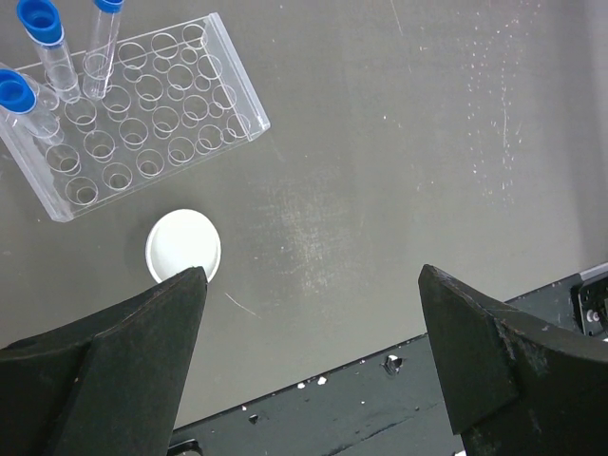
Query: What's the forward offset of the blue cap at 36,19 from the fingertips along the tool axis?
Result: Only counting the approach direction, the blue cap at 36,19 is forward of the fingertip plane by 0.075 meters.
Query: do i go right to grab the blue cap at 36,19?
Result: No
